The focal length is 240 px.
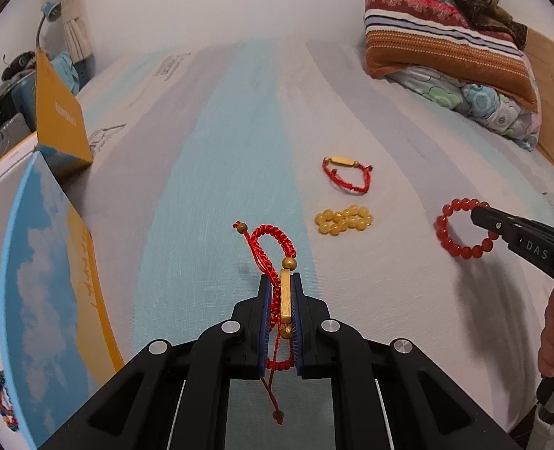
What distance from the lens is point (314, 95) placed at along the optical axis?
1.507 feet

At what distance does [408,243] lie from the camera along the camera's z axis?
0.203 m

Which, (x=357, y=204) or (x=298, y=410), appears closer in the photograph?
(x=298, y=410)

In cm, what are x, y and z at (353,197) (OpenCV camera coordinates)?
(8.2, -3.0, 23.9)

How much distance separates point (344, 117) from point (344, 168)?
6.94 inches

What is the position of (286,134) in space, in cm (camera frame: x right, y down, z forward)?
(1.4, -13.3, 32.8)

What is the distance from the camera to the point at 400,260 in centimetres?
19.1

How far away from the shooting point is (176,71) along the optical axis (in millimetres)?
611

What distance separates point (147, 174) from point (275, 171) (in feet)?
0.541

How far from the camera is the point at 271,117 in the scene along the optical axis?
14.59 inches

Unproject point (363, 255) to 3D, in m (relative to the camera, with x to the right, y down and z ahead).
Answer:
(0.076, 0.027, 0.194)

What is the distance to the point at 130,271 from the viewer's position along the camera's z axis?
0.176 metres

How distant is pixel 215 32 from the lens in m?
0.754

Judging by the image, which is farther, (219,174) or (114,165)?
(114,165)

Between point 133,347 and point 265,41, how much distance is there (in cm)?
111.1

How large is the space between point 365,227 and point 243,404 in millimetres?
182

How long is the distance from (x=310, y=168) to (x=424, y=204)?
0.479 ft

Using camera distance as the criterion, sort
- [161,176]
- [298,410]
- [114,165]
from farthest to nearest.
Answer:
[114,165], [161,176], [298,410]

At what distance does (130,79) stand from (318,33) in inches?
32.34

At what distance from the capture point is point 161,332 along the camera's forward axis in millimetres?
147

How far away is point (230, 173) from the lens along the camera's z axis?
0.860 ft

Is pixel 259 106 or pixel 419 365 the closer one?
pixel 419 365

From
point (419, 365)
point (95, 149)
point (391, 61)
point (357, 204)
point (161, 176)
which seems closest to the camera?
point (419, 365)
